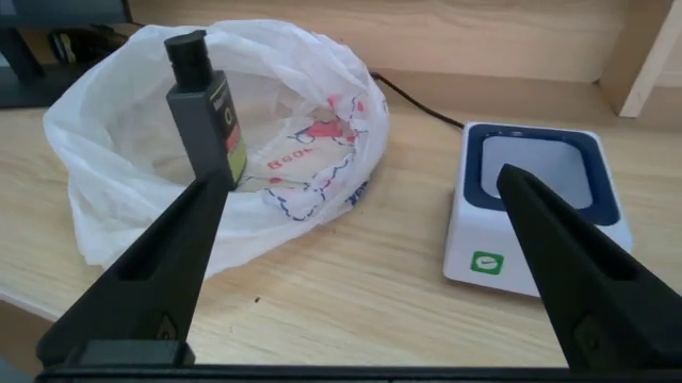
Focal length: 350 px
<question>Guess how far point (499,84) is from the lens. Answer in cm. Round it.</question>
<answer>About 49cm</answer>
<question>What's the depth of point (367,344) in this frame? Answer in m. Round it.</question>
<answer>About 0.21m</answer>
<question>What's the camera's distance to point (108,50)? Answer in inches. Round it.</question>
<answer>About 27in</answer>
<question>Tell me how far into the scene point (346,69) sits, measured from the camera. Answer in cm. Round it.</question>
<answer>About 39cm</answer>
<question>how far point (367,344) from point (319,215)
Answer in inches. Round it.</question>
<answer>About 4in</answer>
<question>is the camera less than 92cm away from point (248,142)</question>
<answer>Yes</answer>
